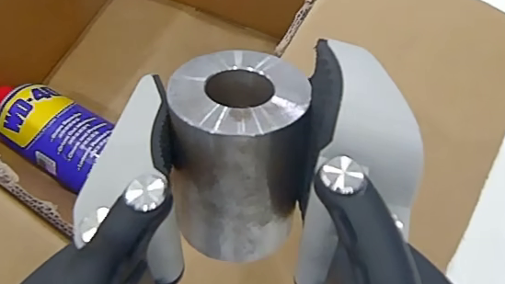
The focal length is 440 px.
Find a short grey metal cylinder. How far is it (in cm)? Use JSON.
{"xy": [250, 123], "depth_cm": 10.3}
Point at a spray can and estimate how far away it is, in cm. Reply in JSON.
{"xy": [45, 127], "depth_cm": 37.1}
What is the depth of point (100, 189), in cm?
9.1
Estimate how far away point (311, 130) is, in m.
0.108
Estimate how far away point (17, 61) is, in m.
0.442
